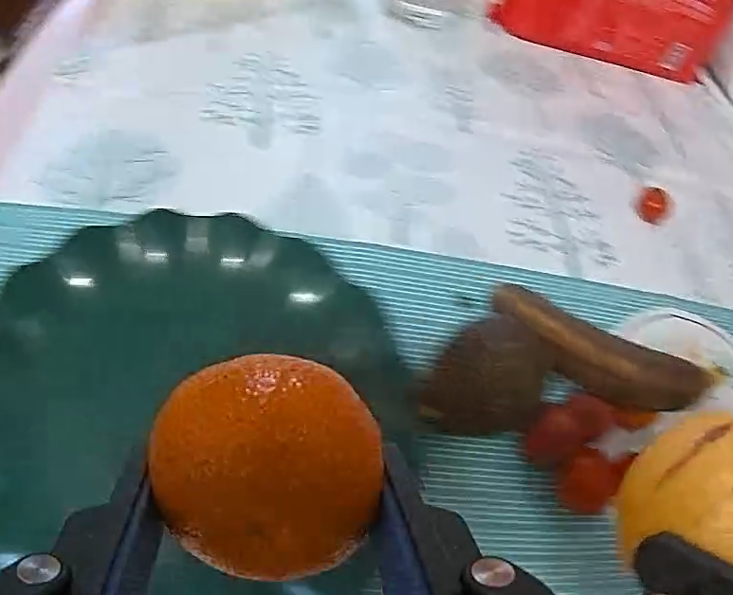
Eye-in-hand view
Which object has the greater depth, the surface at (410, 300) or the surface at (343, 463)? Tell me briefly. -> The surface at (410, 300) is more distant.
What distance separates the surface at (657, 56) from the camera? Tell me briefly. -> About 579 mm from the camera.
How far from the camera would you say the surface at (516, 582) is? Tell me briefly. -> The surface at (516, 582) sits about 76 mm away.
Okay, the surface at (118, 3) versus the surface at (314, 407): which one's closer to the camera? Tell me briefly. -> That's the surface at (314, 407).
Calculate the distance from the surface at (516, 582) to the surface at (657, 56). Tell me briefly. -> Roughly 678 mm in a straight line.
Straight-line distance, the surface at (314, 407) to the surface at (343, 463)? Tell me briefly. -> It comes to 11 mm.
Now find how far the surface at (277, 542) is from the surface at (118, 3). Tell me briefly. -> Straight line: 571 mm.
